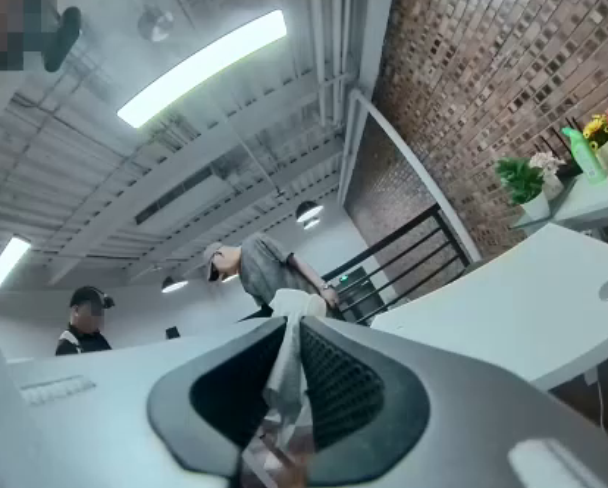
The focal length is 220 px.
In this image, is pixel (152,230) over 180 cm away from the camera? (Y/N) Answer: Y
